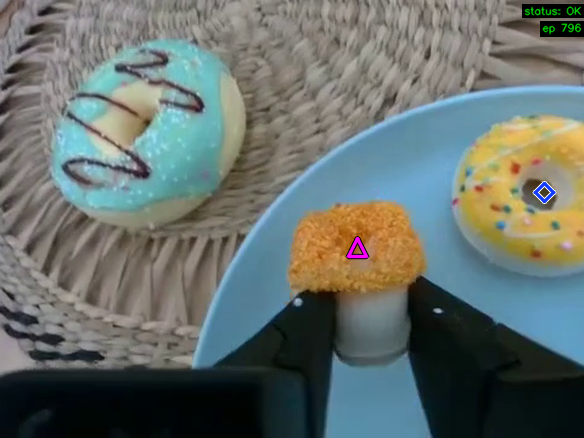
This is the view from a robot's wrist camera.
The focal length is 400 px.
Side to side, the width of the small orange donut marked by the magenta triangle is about thirty-four millimetres.
